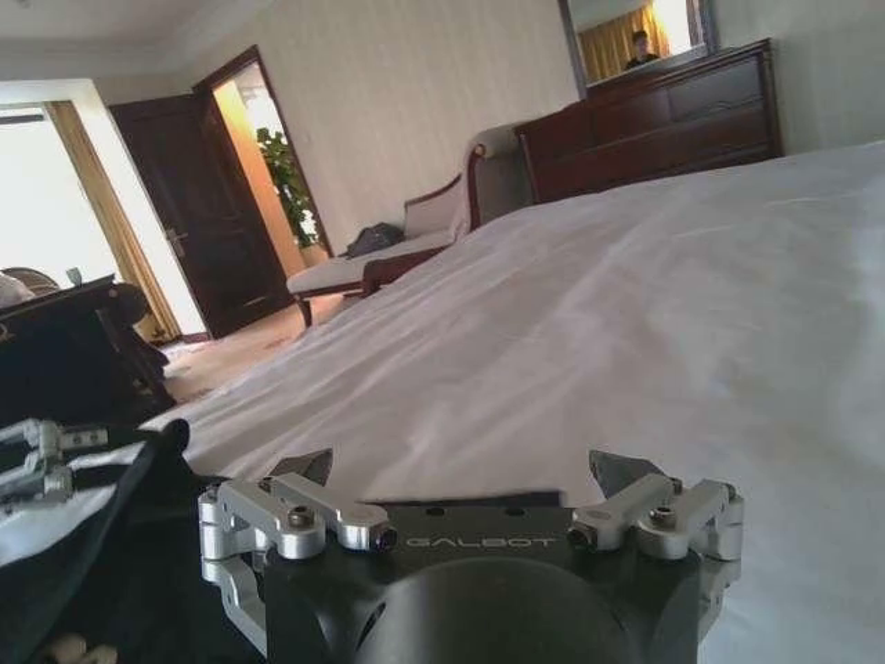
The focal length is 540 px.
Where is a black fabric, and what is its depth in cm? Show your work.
Location: (379, 235)
Edge pixels: (348, 247), (401, 229)
Apparent size = sqrt((401 - 348)^2 + (247 - 229)^2) = 56 px
True size: about 42.8 cm
Distance from the camera = focal length * true size / apparent size = 540 * 42.8 / 56 = 412.7 cm
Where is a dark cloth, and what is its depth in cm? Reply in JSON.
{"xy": [634, 62], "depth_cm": 281.2}
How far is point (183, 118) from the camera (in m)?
4.551
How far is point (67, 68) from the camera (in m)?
3.970
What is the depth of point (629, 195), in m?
1.065
